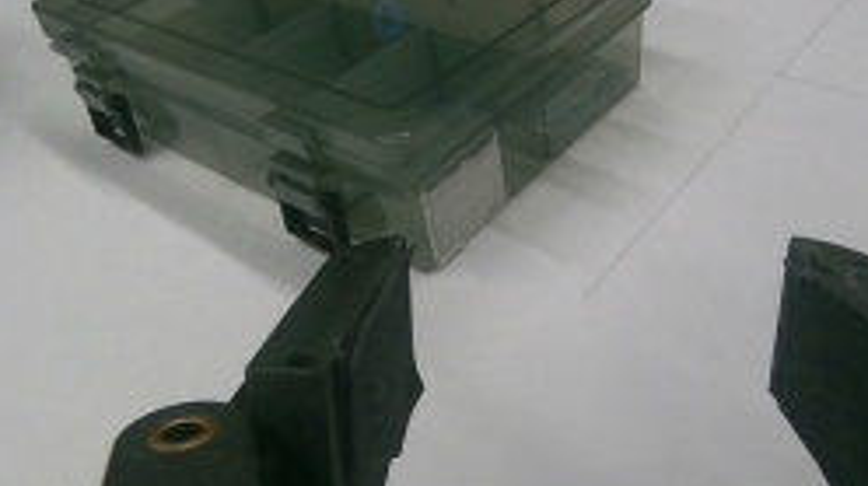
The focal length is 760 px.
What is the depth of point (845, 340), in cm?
8.6
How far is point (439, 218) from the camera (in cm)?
21.9
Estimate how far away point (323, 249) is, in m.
0.235
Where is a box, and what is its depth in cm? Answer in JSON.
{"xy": [446, 92], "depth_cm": 21.1}
